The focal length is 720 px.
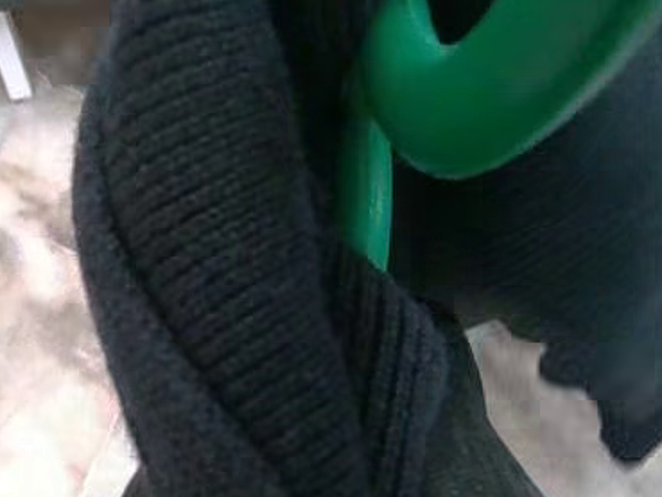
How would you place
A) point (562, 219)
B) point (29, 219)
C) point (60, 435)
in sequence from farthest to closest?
1. point (29, 219)
2. point (60, 435)
3. point (562, 219)

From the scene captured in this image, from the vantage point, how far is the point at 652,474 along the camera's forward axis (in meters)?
0.799

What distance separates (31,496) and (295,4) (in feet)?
2.548

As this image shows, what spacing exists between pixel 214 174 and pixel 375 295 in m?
0.019

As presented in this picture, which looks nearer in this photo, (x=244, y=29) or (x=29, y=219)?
(x=244, y=29)

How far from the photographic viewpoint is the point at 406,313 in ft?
0.219

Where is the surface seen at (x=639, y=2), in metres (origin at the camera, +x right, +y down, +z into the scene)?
(0.023, -0.018, 0.059)

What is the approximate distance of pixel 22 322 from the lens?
846 mm

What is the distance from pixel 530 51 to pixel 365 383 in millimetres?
32

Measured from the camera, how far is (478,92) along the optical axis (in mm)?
64

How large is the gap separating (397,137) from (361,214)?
1.6 cm

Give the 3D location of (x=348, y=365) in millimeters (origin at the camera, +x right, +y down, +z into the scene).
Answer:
(1, 10, 62)

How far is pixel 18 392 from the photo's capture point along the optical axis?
31.04 inches

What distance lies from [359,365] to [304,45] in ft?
0.098

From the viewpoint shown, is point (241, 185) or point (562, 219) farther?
point (562, 219)

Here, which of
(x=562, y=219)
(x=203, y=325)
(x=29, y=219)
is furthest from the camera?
(x=29, y=219)

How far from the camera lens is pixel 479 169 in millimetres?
61

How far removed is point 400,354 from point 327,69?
28mm

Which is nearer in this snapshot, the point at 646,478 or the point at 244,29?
the point at 244,29

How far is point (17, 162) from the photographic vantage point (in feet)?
3.286

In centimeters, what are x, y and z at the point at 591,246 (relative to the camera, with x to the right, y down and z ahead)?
(2.8, 0.0, 8.3)

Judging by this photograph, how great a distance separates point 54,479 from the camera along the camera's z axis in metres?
0.730

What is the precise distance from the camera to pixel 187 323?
0.183 ft
